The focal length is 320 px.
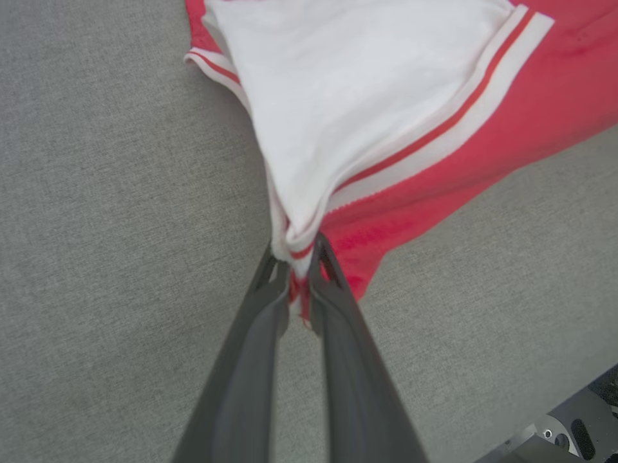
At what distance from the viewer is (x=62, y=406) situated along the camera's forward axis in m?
0.148

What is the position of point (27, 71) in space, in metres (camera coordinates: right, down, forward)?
(-0.160, -0.091, 0.159)

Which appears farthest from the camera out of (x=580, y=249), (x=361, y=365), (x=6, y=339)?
(x=580, y=249)

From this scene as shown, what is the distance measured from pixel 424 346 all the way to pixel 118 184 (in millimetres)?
197

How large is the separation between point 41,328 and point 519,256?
0.914ft

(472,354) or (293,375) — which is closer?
(293,375)

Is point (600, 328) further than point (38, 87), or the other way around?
point (600, 328)

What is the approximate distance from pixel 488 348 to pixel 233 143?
19.9 centimetres

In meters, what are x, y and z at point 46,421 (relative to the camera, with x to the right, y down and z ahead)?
(-0.132, 0.096, 0.146)

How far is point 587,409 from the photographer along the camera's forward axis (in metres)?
0.460

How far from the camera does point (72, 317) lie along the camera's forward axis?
152 mm

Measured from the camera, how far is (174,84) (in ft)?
0.566

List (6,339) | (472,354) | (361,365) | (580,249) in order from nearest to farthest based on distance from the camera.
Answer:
(361,365), (6,339), (472,354), (580,249)

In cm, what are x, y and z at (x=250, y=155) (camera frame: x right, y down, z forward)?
(-3.3, -4.3, 17.6)

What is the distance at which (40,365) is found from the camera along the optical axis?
0.484ft

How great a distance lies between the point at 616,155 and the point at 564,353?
0.485 ft

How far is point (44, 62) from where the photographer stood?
162 millimetres

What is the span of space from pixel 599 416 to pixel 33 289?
68.2cm

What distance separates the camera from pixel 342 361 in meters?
0.066

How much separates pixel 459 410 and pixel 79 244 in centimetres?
24.0

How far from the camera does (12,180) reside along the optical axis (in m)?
0.152

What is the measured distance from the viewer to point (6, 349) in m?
0.145

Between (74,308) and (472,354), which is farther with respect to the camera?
(472,354)
